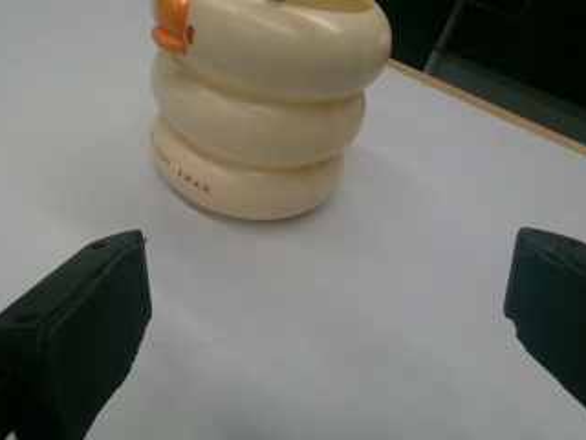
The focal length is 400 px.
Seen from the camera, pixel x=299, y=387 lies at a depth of 14 cm.
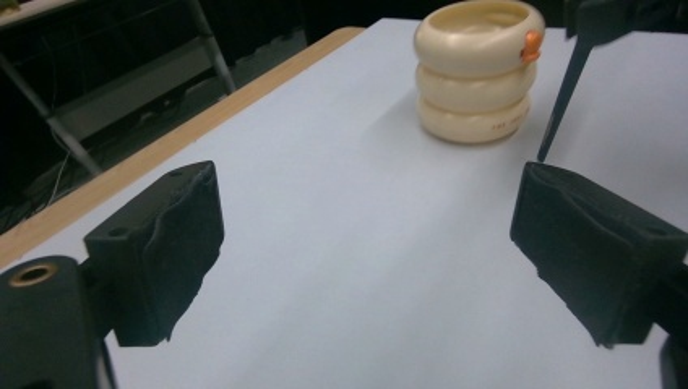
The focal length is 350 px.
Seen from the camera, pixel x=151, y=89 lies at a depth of 166 cm.
